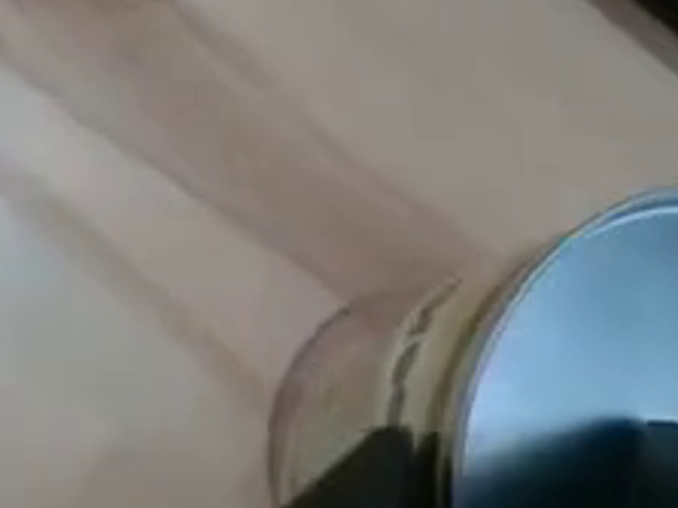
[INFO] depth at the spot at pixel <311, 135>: 8 inches
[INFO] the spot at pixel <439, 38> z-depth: 8 inches
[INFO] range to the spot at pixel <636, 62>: 8 inches
